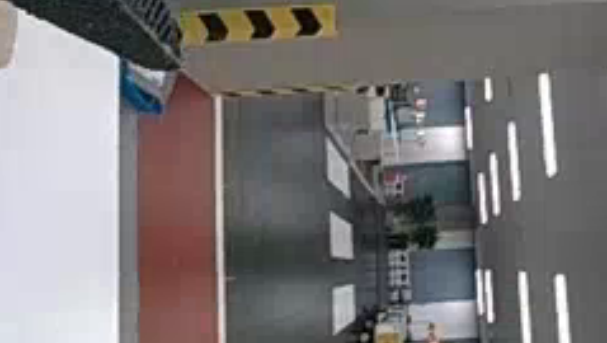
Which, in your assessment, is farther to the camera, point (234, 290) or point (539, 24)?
point (234, 290)

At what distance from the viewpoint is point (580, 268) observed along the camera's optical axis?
204.28 inches

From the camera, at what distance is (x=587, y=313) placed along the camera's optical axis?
196.11 inches

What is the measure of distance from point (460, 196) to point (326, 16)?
1186.8 centimetres

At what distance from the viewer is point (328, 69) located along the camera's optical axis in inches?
108.84

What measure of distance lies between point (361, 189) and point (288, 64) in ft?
28.154

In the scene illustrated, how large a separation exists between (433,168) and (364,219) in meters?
3.634

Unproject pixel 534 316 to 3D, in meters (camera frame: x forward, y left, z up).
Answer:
(7.437, -3.321, -2.088)

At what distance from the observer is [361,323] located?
31.325ft

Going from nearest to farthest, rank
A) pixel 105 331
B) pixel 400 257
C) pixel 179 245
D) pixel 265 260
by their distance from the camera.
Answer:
1. pixel 105 331
2. pixel 179 245
3. pixel 265 260
4. pixel 400 257

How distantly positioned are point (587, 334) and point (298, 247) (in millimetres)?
2993

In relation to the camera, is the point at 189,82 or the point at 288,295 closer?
the point at 189,82

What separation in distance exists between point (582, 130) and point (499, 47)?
308.0 centimetres

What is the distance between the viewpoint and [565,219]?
571.4 cm

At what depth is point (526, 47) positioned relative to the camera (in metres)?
2.457

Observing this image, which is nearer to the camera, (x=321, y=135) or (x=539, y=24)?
(x=539, y=24)

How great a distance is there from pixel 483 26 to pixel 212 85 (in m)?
1.413

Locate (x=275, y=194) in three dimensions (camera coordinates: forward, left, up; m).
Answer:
(4.485, 0.206, -0.185)

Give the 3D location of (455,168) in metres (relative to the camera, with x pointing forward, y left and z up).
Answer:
(13.507, -3.823, 0.078)

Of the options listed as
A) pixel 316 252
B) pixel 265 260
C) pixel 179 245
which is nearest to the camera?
pixel 179 245

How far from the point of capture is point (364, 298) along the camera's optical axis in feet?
33.249

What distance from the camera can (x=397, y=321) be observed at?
915.6 cm

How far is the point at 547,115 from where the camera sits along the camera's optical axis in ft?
20.407
